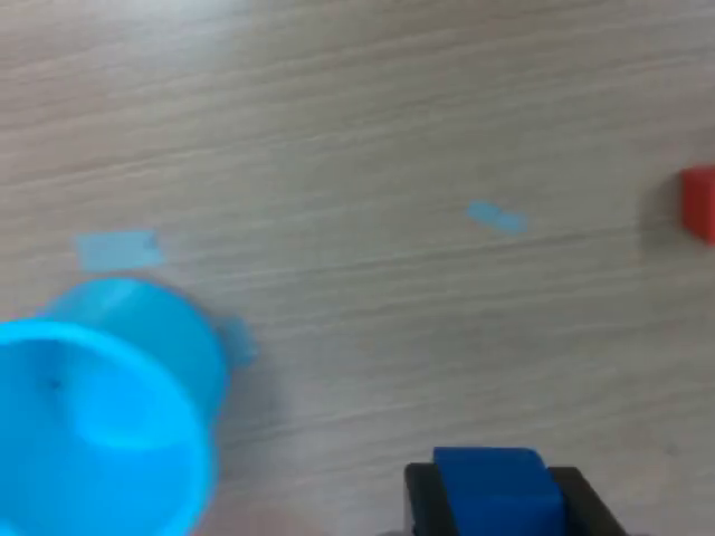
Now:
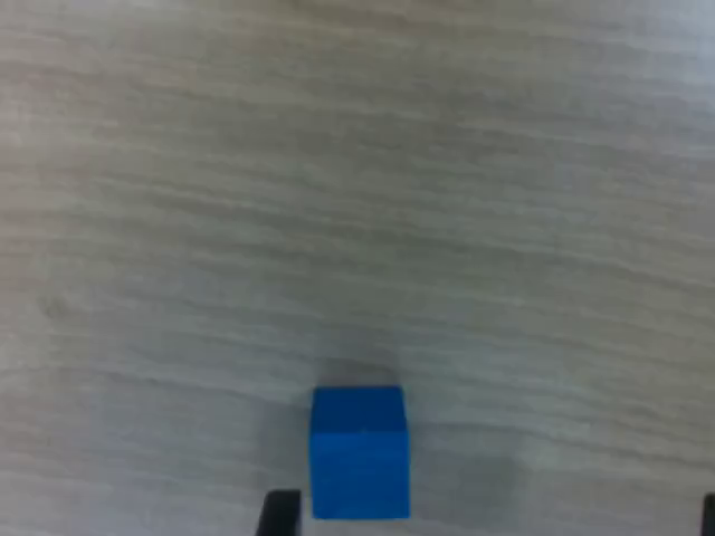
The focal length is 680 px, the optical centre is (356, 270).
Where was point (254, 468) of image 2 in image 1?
out of view
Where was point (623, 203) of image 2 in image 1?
out of view
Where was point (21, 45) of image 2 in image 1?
[636, 317]
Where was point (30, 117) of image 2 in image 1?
[644, 353]
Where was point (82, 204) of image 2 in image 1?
[678, 391]
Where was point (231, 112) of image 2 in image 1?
out of view
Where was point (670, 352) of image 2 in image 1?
out of view
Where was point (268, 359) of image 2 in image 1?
out of view
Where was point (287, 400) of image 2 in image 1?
out of view
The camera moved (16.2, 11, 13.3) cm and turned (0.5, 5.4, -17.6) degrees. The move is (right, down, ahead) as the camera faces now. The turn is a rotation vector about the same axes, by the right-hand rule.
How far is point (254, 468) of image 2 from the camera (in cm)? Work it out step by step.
Same point in image 1: out of view, so can't triangulate
Estimated depth ≈ 20.4 cm
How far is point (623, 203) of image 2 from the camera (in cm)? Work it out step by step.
Same point in image 1: out of view, so can't triangulate
Estimated depth ≈ 17.7 cm
